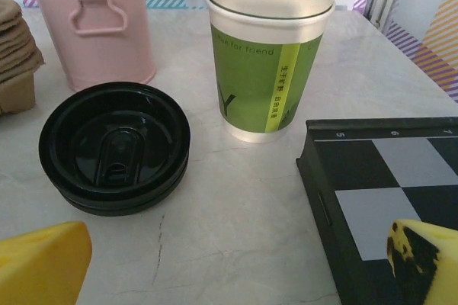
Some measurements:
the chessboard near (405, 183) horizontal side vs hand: Right.
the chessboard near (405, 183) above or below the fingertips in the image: Above.
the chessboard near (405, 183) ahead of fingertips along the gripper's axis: 7.2cm.
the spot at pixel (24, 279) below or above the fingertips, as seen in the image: Below.
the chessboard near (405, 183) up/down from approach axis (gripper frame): 3.5cm down.
